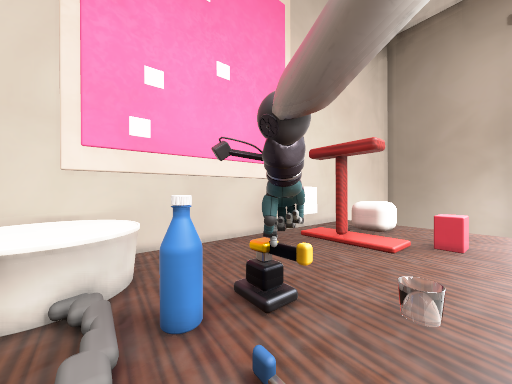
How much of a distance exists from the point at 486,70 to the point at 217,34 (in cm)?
208.6

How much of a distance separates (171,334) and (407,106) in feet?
8.442

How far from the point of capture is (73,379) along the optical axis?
0.701 ft

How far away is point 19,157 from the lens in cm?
60.0

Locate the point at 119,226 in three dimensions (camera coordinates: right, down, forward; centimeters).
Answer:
(-35.0, 8.8, 54.0)

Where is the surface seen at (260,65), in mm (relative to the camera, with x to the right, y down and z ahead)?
(24, -680, 1133)

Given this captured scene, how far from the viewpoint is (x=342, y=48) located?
0.189 metres

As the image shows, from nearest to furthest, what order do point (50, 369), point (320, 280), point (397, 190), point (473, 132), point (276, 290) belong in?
point (50, 369) → point (276, 290) → point (320, 280) → point (473, 132) → point (397, 190)

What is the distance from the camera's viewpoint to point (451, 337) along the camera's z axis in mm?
325

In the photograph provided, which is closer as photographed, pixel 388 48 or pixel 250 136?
pixel 250 136

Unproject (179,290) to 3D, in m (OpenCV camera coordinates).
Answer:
(-0.120, 0.155, 0.331)

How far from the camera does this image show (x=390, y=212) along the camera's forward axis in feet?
3.690

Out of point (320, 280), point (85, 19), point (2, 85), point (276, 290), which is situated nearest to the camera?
point (276, 290)

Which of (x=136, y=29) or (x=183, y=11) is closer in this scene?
(x=136, y=29)

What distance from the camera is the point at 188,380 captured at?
253 mm

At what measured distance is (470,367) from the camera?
0.270 meters

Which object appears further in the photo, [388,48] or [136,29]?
[388,48]

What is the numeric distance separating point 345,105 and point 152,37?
1414 millimetres

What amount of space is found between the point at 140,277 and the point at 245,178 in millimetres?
652

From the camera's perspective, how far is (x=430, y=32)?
6.250 ft

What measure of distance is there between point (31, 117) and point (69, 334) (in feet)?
2.082

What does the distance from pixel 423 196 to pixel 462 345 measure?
2.072 m

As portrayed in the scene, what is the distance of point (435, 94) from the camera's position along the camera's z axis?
1.880 meters
